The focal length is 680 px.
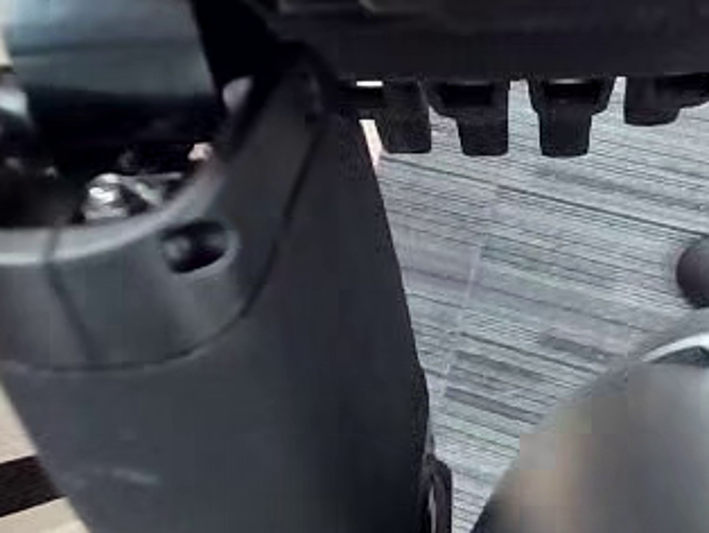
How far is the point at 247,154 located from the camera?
0.182 ft

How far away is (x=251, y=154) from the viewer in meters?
0.056

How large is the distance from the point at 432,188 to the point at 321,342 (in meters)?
0.578

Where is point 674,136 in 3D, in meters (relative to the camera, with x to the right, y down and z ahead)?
(0.273, -0.113, 0.543)

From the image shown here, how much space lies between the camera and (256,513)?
2.62 inches

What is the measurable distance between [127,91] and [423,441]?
0.056m

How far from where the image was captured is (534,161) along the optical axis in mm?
594

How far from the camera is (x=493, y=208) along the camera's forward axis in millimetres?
609

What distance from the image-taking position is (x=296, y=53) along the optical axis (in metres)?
0.063

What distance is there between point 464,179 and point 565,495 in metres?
0.550

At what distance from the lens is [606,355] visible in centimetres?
56.6

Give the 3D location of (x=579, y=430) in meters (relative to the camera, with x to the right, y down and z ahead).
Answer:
(0.034, 0.025, 0.100)

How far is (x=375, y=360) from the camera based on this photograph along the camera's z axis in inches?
2.85

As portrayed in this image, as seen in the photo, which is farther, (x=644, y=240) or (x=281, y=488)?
(x=644, y=240)

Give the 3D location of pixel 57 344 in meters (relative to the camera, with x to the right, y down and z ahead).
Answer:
(-0.021, 0.006, 0.055)

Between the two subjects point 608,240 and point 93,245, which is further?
point 608,240

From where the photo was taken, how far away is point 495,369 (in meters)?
0.606

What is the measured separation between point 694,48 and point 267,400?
0.054m

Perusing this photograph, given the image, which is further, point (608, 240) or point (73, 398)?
point (608, 240)

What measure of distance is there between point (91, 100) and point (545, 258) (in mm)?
563
